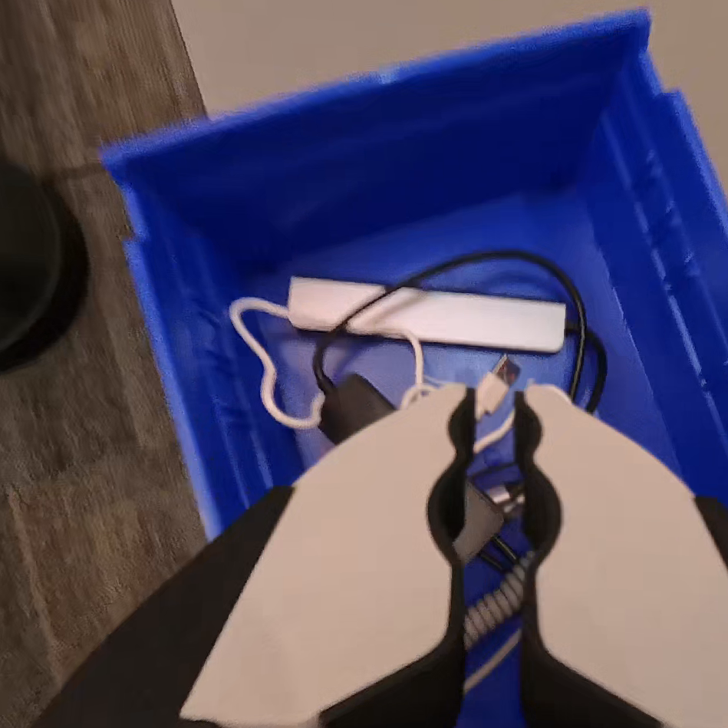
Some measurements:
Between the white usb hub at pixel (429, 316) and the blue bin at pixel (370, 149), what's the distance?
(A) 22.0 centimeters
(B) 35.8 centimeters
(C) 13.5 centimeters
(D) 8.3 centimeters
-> D
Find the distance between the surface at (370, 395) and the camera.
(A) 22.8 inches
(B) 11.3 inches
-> B
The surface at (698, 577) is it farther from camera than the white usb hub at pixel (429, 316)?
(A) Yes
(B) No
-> B
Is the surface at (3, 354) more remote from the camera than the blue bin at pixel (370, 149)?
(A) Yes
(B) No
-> A
